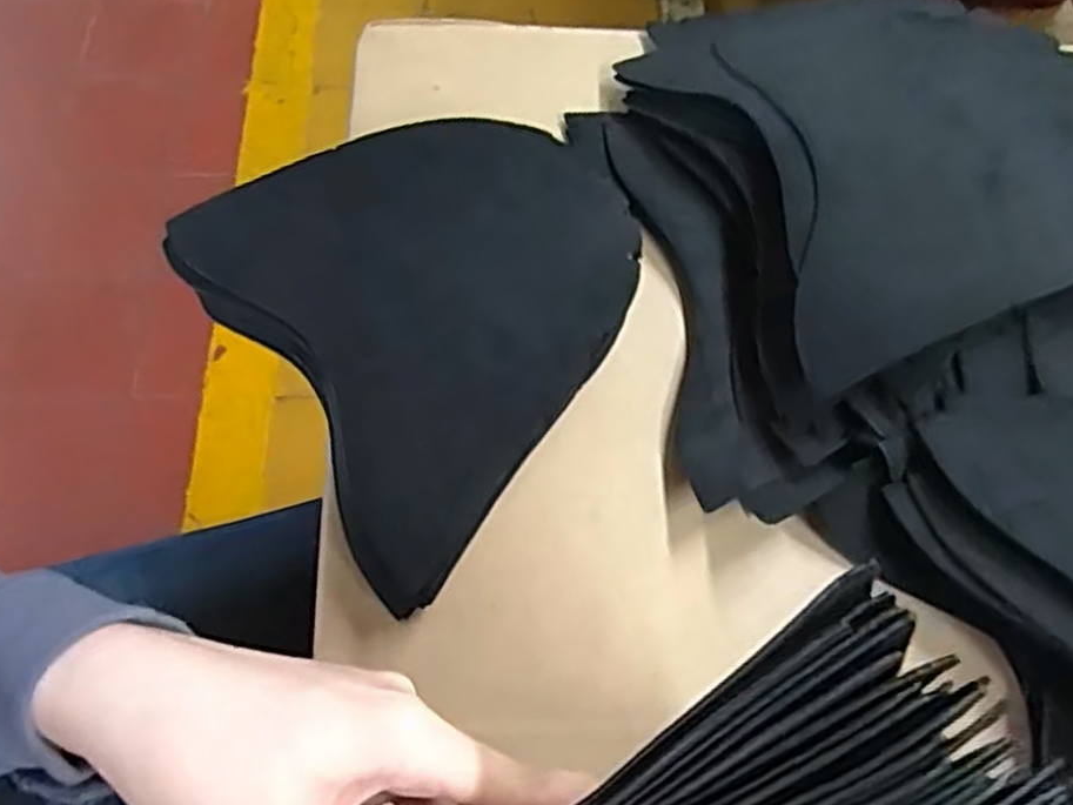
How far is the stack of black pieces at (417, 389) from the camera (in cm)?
49.2
